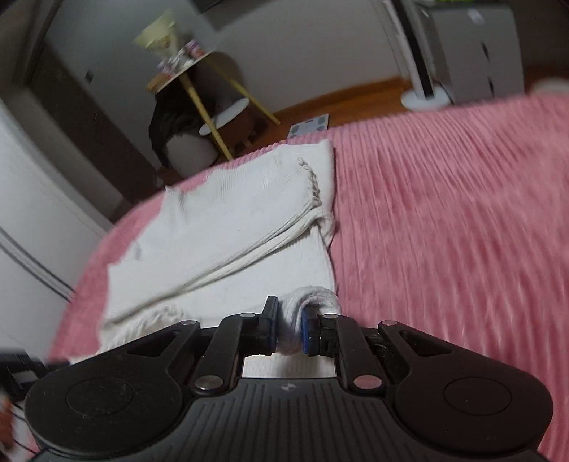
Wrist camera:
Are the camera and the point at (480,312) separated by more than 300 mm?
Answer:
no
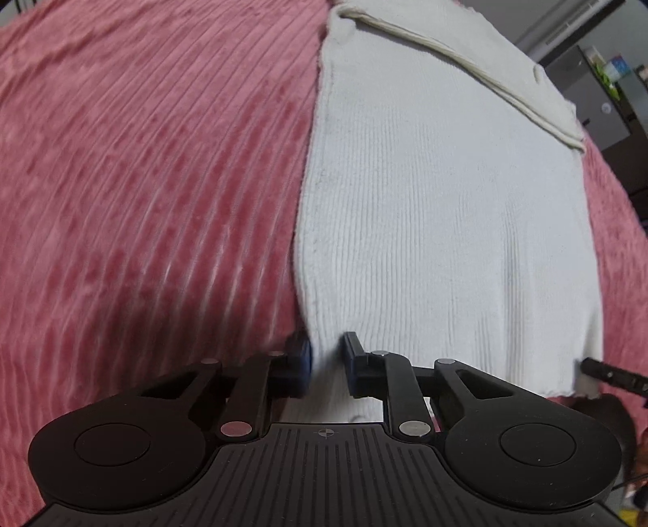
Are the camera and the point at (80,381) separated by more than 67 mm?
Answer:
yes
